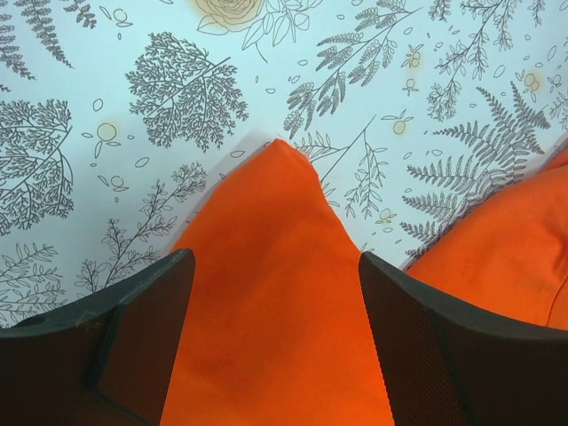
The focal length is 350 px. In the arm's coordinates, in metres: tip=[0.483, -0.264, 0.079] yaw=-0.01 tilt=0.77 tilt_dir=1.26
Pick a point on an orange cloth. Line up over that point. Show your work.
Orange cloth: pixel (266, 266)
Spot straight below the gripper: (253, 237)
Offset right in the image ≈ 0.007 m
Offset up in the image ≈ -0.017 m
Image right, in the arm's axes = (cos(yaw), sin(yaw)) = (cos(-0.01), sin(-0.01)) = (1.000, -0.010)
Image up, in the arm's axes = (-sin(yaw), cos(yaw)) = (0.010, 1.000)
Move = offset right × image right + offset up × image up = 0.007 × (1.000, -0.010) + (-0.017) × (0.010, 1.000) = (0.007, -0.017) m
Target = tip + move = (0.483, -0.264) + (0.007, -0.017) = (0.490, -0.281) m
Distance to move = √(0.007² + (-0.017)²) = 0.018 m
Lined up before the move (within 0.02 m)? 0.018 < 0.02, so yes
